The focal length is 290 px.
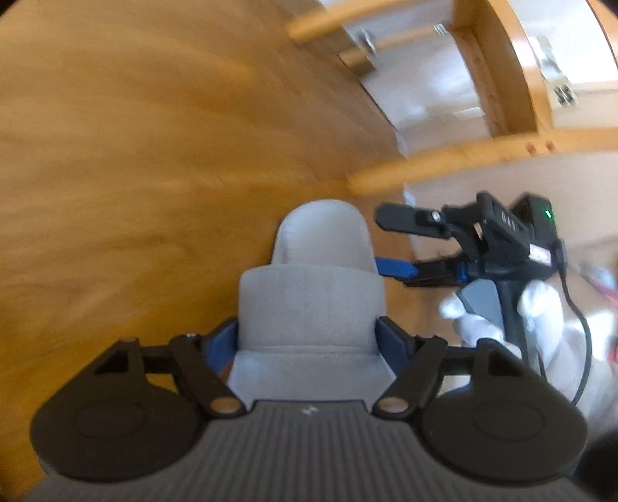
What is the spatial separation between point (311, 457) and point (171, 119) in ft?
0.641

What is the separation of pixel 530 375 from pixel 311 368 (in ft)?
0.287

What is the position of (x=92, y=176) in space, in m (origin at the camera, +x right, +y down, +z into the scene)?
(-0.112, -0.040, 0.111)

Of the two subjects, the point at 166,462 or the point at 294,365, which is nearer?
the point at 166,462

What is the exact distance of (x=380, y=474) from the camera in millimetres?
39

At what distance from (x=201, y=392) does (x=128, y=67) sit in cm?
18.9

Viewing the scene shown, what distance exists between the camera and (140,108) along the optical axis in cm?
13.7

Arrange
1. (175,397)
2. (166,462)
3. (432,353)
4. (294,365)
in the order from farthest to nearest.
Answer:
(294,365) > (432,353) > (175,397) > (166,462)

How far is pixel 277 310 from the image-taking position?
12.4 cm

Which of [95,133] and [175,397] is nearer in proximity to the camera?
[175,397]

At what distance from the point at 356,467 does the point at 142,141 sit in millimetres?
180

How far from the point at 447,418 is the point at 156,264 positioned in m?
0.152

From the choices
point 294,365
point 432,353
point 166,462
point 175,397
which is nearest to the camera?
point 166,462

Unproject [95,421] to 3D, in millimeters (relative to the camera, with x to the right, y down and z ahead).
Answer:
(-49, 38, 43)

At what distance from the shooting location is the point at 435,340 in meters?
0.094

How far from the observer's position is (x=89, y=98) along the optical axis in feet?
0.343

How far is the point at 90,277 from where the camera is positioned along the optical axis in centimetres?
10.8

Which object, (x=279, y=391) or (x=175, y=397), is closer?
(x=175, y=397)

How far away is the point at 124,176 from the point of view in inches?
5.08

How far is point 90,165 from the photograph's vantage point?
11.0 cm

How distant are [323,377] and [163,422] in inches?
3.14

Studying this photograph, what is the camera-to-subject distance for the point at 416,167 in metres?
0.412

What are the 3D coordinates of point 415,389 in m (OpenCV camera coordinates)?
(0.027, 0.035, 0.066)
